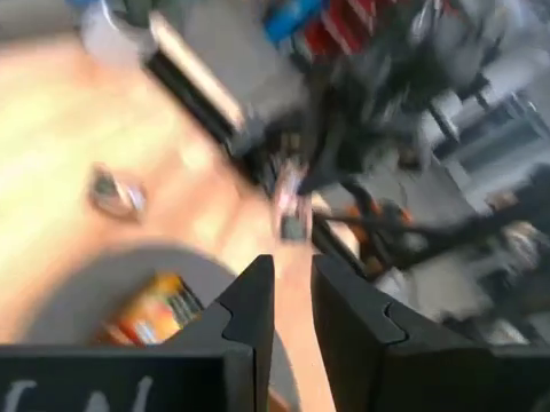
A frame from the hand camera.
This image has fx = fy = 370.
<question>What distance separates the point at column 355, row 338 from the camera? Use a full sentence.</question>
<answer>The camera sees the point at column 355, row 338 at a depth of 69 millimetres.</answer>
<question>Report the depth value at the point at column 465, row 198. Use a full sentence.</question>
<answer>Seen from the camera, the point at column 465, row 198 lies at a depth of 5030 millimetres.</answer>
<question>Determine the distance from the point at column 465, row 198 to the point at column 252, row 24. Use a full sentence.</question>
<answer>The distance from the point at column 465, row 198 to the point at column 252, row 24 is 3510 millimetres.</answer>
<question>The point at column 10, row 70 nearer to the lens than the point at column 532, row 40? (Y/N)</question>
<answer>Y.</answer>
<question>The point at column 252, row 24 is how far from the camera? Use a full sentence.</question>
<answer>The point at column 252, row 24 has a depth from the camera of 4148 millimetres.</answer>
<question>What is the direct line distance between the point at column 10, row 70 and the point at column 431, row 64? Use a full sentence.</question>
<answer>The estimated distance from the point at column 431, row 64 to the point at column 10, row 70 is 497 millimetres.</answer>
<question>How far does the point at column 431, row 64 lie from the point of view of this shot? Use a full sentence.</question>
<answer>The distance between the lens and the point at column 431, row 64 is 361 millimetres.</answer>
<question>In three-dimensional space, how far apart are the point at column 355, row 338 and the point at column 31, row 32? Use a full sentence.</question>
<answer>In the real scene, the point at column 355, row 338 and the point at column 31, row 32 are separated by 621 millimetres, point to point.</answer>
